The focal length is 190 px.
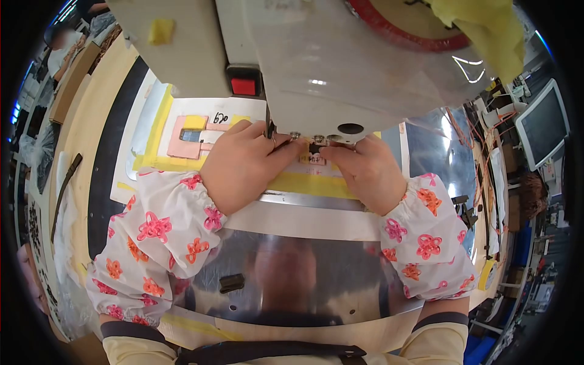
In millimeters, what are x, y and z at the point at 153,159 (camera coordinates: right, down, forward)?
(-193, -28, 206)

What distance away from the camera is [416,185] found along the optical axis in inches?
6.65

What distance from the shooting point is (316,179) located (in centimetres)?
22.2

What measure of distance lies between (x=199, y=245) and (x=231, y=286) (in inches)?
2.87

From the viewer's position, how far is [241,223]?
0.207 m

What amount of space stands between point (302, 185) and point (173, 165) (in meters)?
0.168

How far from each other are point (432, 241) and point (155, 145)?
37.0 centimetres

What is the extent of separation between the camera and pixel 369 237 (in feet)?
0.711

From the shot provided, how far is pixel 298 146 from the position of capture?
20.7cm

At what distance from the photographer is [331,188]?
22.0 cm

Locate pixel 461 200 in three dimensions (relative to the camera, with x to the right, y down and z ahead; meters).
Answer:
(0.320, 0.040, 0.241)

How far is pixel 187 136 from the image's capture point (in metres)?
0.214

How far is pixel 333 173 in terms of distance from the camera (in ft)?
0.744

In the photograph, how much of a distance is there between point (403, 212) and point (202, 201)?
193 millimetres

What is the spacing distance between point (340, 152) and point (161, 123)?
0.246m

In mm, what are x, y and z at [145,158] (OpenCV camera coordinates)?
(-208, -30, 204)

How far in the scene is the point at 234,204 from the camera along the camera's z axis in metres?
0.166

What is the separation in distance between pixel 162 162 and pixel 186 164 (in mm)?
41
